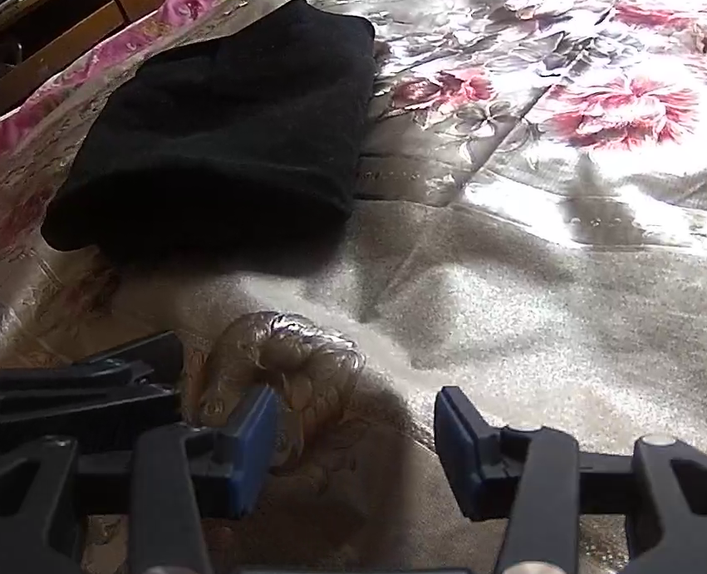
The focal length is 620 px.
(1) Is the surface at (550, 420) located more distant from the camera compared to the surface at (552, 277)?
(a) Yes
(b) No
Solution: (b)
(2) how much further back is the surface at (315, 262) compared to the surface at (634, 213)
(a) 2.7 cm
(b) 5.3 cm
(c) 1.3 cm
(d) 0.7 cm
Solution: (b)
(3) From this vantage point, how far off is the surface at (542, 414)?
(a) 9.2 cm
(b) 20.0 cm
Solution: (b)
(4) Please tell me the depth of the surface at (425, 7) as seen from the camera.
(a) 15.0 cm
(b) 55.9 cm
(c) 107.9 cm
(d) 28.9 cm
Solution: (b)
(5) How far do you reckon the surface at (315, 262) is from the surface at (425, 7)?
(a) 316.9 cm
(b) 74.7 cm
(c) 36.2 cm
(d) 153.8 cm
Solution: (c)
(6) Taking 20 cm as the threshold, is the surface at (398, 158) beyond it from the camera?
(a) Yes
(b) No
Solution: (a)
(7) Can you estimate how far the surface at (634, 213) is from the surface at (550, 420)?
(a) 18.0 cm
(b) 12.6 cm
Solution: (b)
